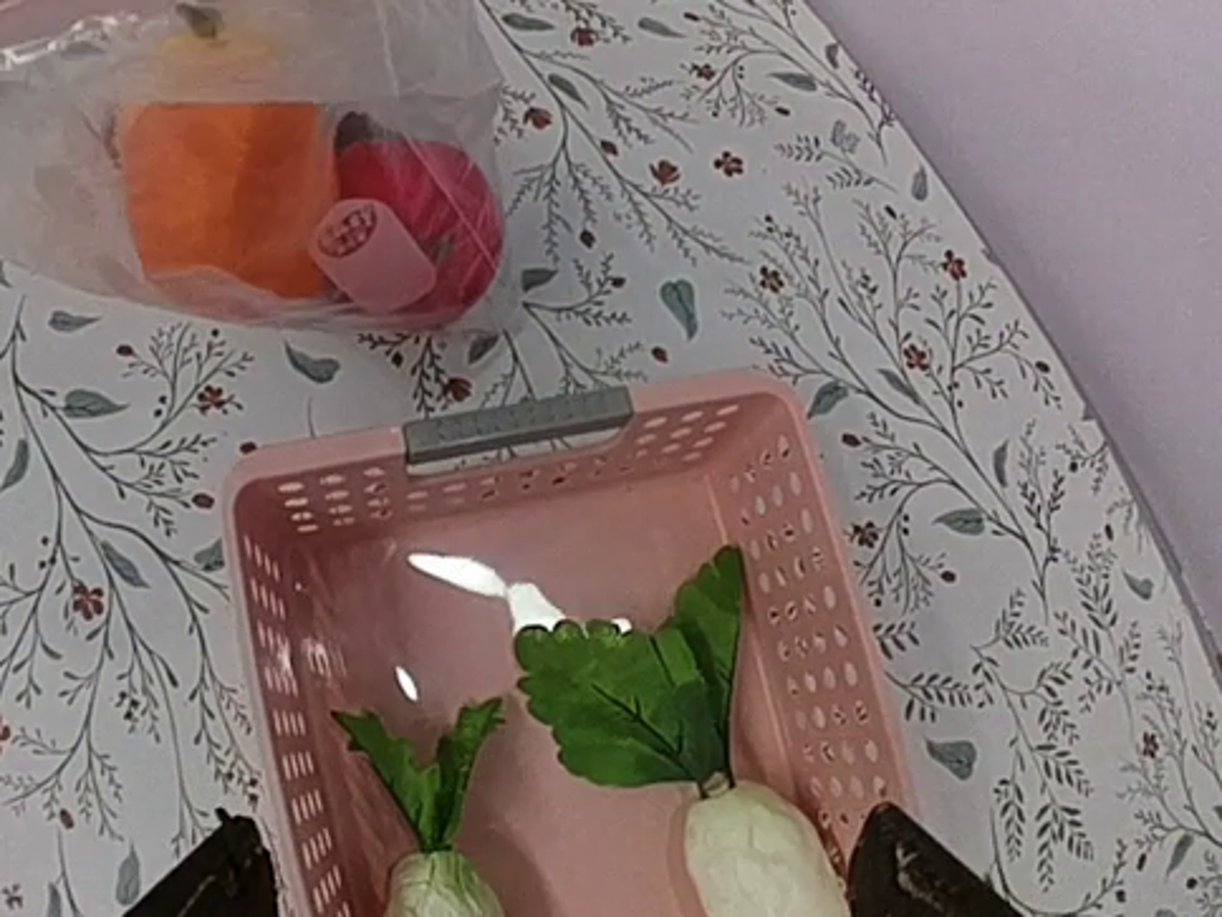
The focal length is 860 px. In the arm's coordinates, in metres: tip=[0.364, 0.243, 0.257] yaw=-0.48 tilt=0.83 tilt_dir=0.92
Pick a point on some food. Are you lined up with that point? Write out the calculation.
Food: at (632, 703)
Spot straight below the gripper: (453, 784)
Offset right in the image ≈ 0.071 m
Offset up in the image ≈ 0.030 m
Image right, in the arm's axes = (cos(yaw), sin(yaw)) = (cos(-0.48), sin(-0.48)) = (0.887, -0.462)
Image up, in the arm's axes = (-sin(yaw), cos(yaw)) = (0.462, 0.887)
Move = offset right × image right + offset up × image up = 0.071 × (0.887, -0.462) + 0.030 × (0.462, 0.887) = (0.077, -0.006) m
New position = tip + move = (0.364, 0.243) + (0.077, -0.006) = (0.441, 0.237) m
Distance to move = √(0.077² + (-0.006)²) = 0.077 m
Lined up (within 0.02 m)? 0.077 ≥ 0.02, so no
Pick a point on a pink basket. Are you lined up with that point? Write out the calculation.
Pink basket: at (604, 519)
Spot straight below the gripper: (453, 784)
Offset right in the image ≈ 0.066 m
Offset up in the image ≈ 0.110 m
Image right, in the arm's axes = (cos(yaw), sin(yaw)) = (cos(-0.48), sin(-0.48)) = (0.887, -0.462)
Image up, in the arm's axes = (-sin(yaw), cos(yaw)) = (0.462, 0.887)
Move = offset right × image right + offset up × image up = 0.066 × (0.887, -0.462) + 0.110 × (0.462, 0.887) = (0.109, 0.067) m
New position = tip + move = (0.364, 0.243) + (0.109, 0.067) = (0.473, 0.310) m
Distance to move = √(0.109² + 0.067²) = 0.128 m
Lined up (within 0.02 m)? 0.128 ≥ 0.02, so no
